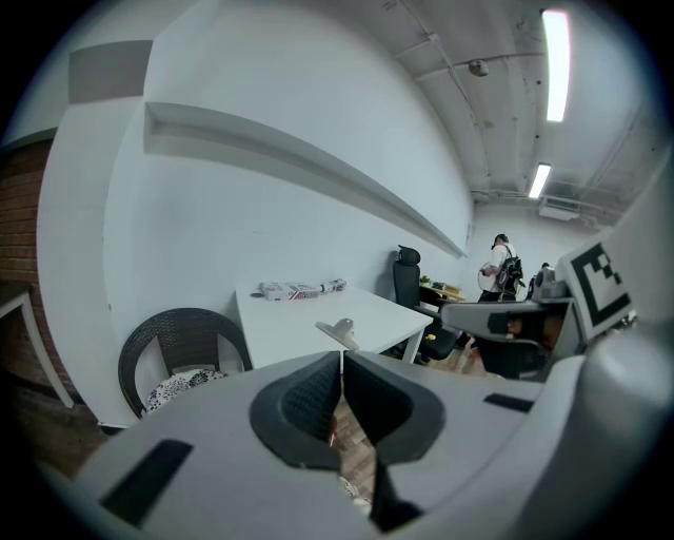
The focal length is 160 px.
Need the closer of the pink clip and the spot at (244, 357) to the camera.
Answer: I can't find the pink clip in this picture.
What depth does the camera see the spot at (471, 256) at?
Answer: 389.7 centimeters
What depth would a depth sensor at the camera report for the spot at (473, 331)?
Answer: 12.3 centimeters
Do you have the clip in sight?
Answer: yes
